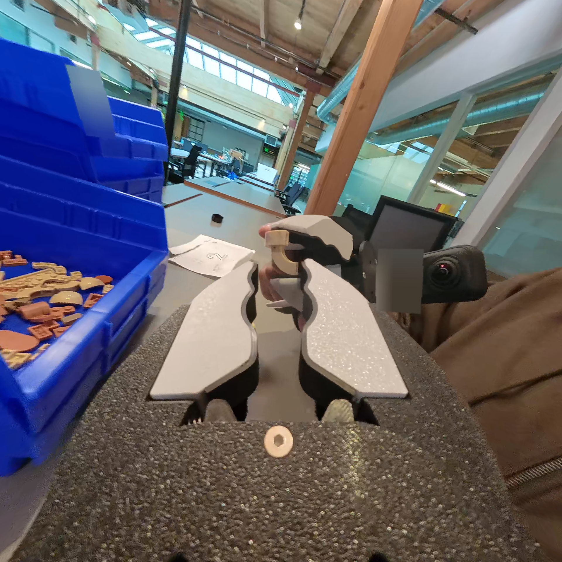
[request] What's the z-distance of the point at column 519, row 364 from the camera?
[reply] 27cm or so.
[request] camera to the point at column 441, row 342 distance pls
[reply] About 38cm.
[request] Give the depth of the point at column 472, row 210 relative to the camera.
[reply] About 195cm from the camera.
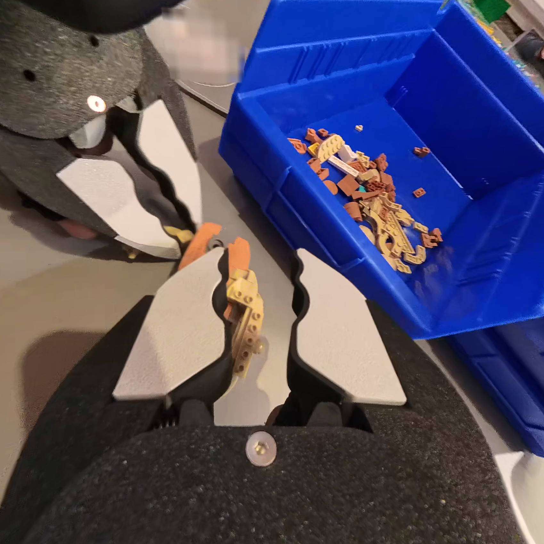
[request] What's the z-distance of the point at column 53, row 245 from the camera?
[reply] 16cm or so.
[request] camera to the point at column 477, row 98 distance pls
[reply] About 30cm.
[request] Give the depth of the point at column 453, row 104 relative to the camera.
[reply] About 31cm from the camera.
